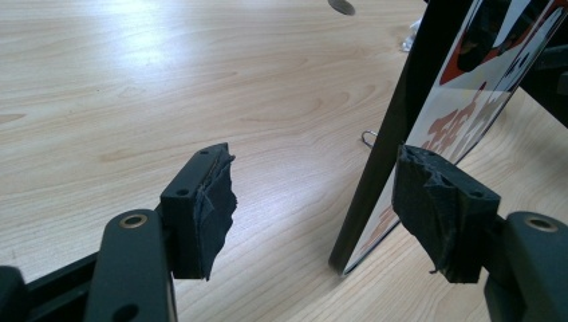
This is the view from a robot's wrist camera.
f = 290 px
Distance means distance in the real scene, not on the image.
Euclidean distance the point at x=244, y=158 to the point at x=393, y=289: 15.6 centimetres.
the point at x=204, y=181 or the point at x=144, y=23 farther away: The point at x=144, y=23.
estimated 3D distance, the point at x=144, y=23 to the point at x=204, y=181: 28.8 centimetres.
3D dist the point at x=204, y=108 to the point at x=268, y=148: 6.8 centimetres.
